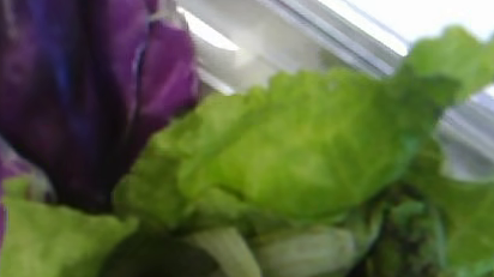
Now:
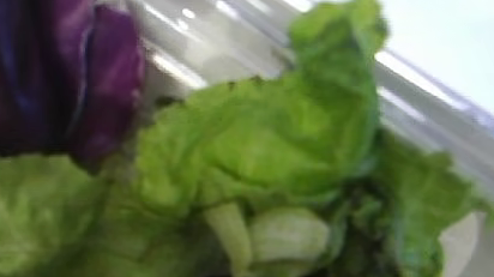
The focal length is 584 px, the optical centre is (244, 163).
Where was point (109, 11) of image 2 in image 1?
[163, 27]
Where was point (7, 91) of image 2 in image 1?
[60, 114]
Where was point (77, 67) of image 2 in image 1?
[129, 88]
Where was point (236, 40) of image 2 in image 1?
[288, 57]
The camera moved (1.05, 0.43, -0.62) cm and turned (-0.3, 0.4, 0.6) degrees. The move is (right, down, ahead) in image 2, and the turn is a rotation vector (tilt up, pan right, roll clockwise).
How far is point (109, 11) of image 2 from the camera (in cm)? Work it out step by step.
Match in image 1: (163, 27)
Lens distortion: small
With the camera's turn undone = (163, 27) rotated by (0.3, -0.4, -0.6) degrees = (157, 25)
Disparity in x = 157 - 109 = 48 px
Pixels from centre = 157 - 244 = -87 px
Depth = (focal length · move right - pixels from centre · move ahead) / disparity = (584 · 1.05 - (-87) · (-0.62)) / 48 = (613.2 - 53.94) / 48 = 559.26 / 48 = 11.7 cm
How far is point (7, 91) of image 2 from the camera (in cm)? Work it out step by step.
Match in image 1: (60, 114)
Lens distortion: small
With the camera's turn undone = (60, 114) rotated by (0.3, -0.4, -0.6) degrees = (55, 113)
Disparity in x = 55 - 7 = 48 px
Pixels from centre = 55 - 244 = -189 px
Depth = (focal length · move right - pixels from centre · move ahead) / disparity = (584 · 1.05 - (-189) · (-0.62)) / 48 = (613.2 - 117.18) / 48 = 496.02 / 48 = 10.3 cm
